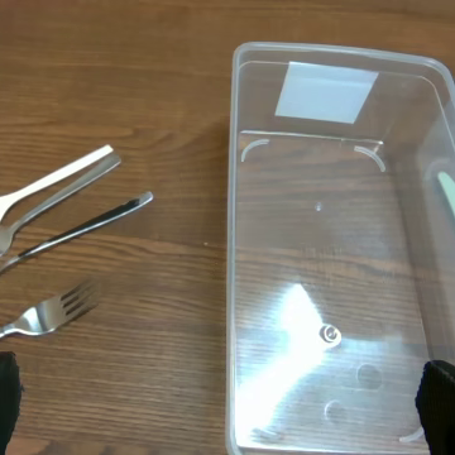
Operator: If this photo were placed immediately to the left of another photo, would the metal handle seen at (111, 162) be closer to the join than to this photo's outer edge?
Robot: no
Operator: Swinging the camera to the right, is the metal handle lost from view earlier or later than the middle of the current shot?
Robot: earlier
